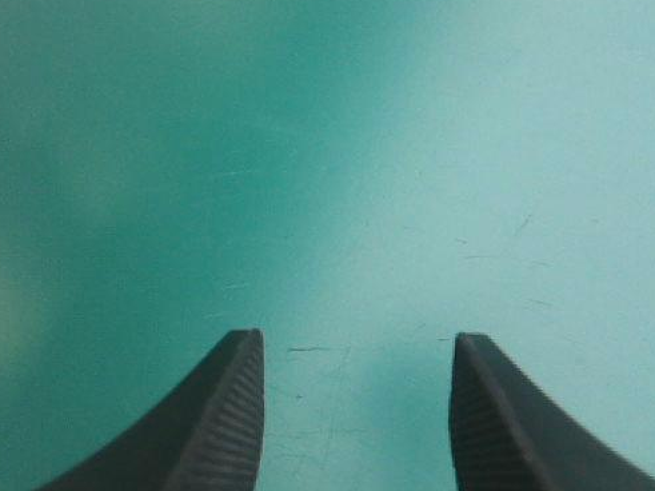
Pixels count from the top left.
depth of the surface at [650, 222] (cm) = 35.9
depth of the surface at [566, 140] (cm) = 37.3
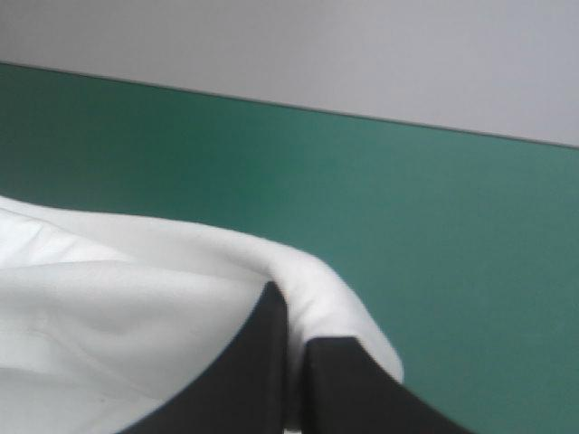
depth of the surface at [245, 230] (cm) = 34.0
depth of the surface at [460, 298] (cm) = 30.2
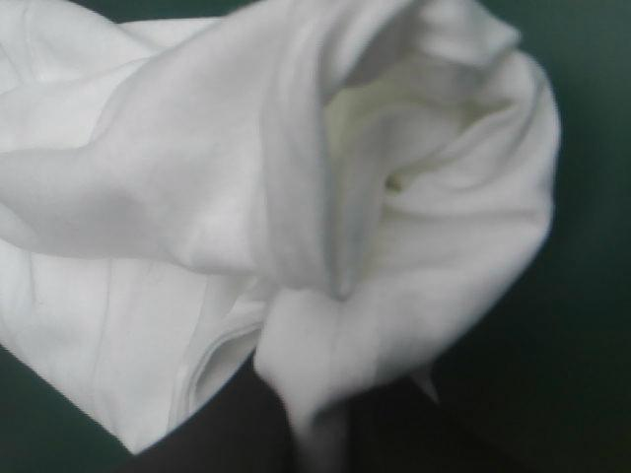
depth of the surface at [212, 132] (cm) = 10.6
depth of the surface at [214, 146] (cm) = 10.7
